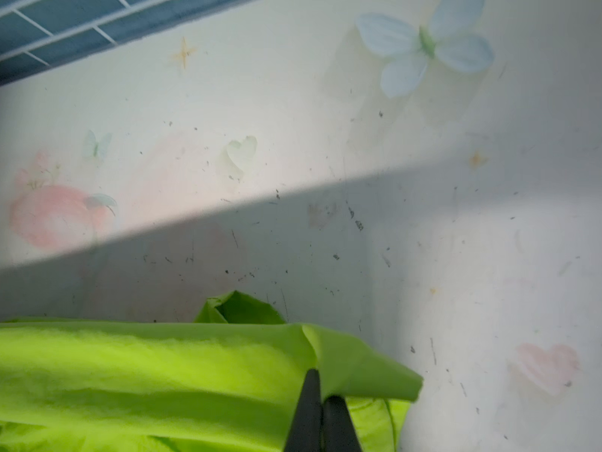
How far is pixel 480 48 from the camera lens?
0.20 m

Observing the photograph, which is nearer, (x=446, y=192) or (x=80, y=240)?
(x=446, y=192)

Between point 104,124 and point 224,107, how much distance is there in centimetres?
16.1

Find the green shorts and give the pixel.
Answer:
(146, 372)

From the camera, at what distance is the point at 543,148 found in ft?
0.60

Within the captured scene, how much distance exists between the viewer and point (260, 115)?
26.0 centimetres

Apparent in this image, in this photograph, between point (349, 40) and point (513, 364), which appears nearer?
point (513, 364)

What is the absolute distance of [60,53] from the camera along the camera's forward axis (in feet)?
1.25

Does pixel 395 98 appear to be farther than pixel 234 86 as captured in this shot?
No

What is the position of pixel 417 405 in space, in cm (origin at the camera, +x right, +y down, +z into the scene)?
(9.0, 12.9, 18.6)

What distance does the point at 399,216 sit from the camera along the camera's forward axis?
20.7cm

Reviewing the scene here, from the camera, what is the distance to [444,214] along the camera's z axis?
0.645 ft

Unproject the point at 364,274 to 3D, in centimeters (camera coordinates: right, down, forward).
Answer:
(5.4, 3.9, 21.0)

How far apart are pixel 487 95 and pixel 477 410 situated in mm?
227

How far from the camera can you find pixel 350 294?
21.1 cm

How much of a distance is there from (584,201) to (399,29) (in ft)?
0.64

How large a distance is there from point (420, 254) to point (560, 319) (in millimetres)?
101

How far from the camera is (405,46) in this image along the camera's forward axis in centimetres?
22.3
